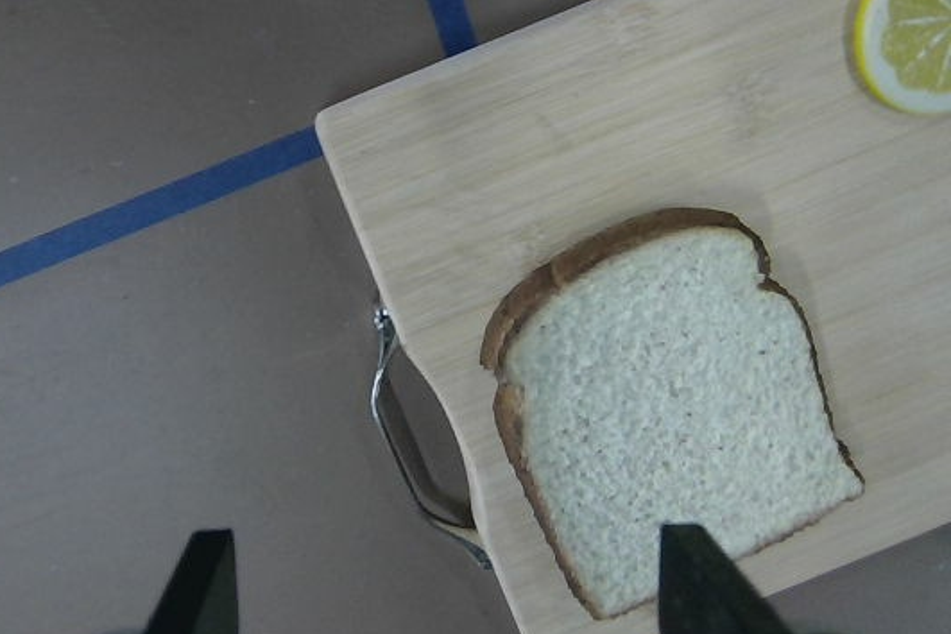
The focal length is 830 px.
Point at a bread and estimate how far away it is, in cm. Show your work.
Position in the image: (651, 355)
Endpoints: (515, 467), (809, 330)
Size in the image = √((809 - 515)² + (467 - 330)²) = 324 px
True size ≈ 10.3 cm
Distance from the camera = focal length · true size / size in the image = 830 · 10.3 / 324 = 26.4 cm
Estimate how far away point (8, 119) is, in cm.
23.8
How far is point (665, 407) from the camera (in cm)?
27.5
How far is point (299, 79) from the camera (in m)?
0.24
